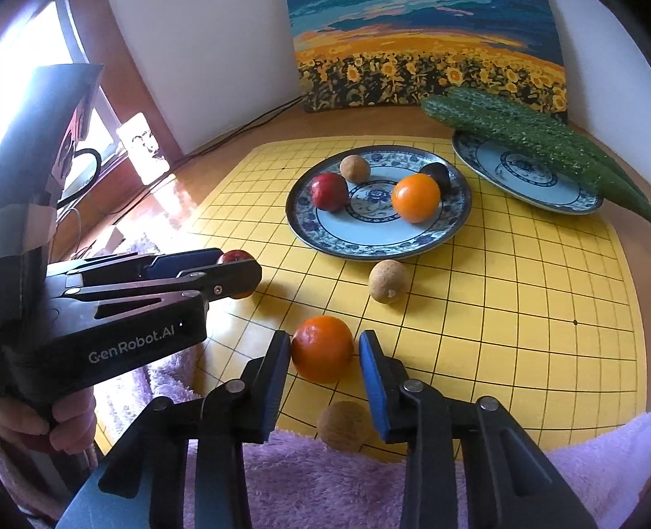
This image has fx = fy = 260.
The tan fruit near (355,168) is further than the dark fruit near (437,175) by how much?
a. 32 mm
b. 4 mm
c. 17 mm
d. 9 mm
a
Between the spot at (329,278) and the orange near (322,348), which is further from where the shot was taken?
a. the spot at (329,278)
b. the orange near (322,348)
a
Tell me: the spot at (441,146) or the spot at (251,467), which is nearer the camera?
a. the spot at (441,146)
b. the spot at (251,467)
b
